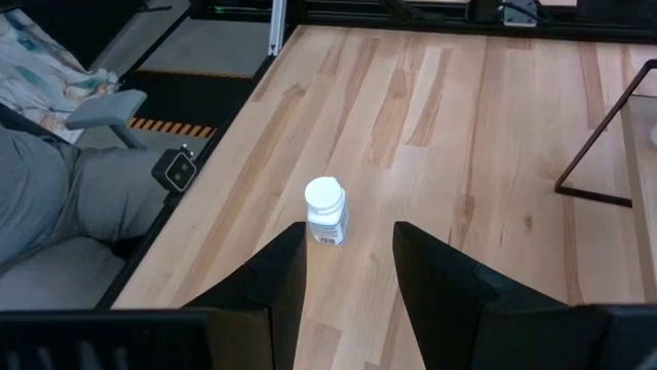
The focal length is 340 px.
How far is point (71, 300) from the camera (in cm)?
60.9
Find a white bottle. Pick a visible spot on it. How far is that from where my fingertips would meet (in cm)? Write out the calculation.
Where the fingertips would meet: at (358, 240), depth ≈ 10.9 cm
White bottle: at (325, 210), depth ≈ 34.7 cm
Ahead = object depth − fingertip depth = 34.7 − 10.9 = 23.8 cm
Right of the fingertips ≈ -1.0 cm
Down from the fingertips ≈ 0.9 cm
Straight-line distance = √(ahead² + right² + down²) = √(23.8² + (-1.0)² + 0.9²) = 23.8 cm
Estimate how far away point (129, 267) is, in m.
0.43
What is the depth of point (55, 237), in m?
0.70
